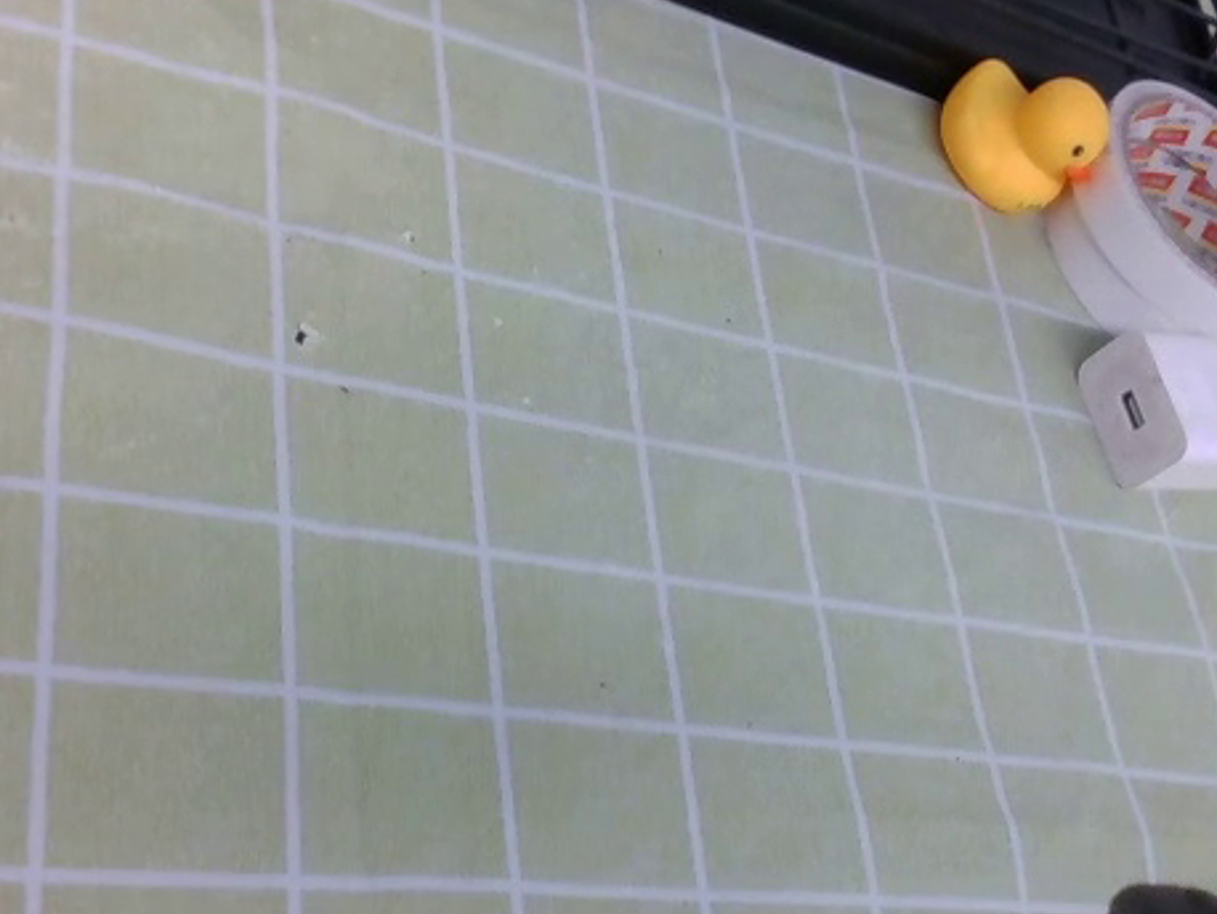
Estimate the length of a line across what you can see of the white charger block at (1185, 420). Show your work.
True size ~ 4.9 cm
Edge pixels: (1185, 336), (1185, 487)
Apparent size = 487 - 336 = 151 px
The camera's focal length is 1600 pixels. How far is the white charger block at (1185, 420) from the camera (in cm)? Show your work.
Distance = focal length * true size / apparent size = 1600 * 4.9 / 151 = 51.9 cm
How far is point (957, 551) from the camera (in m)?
0.454
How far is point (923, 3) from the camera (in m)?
0.524
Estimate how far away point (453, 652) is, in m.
0.356
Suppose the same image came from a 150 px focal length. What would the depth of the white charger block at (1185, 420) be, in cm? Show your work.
Distance = focal length * true size / apparent size = 150 * 4.9 / 151 = 4.9 cm
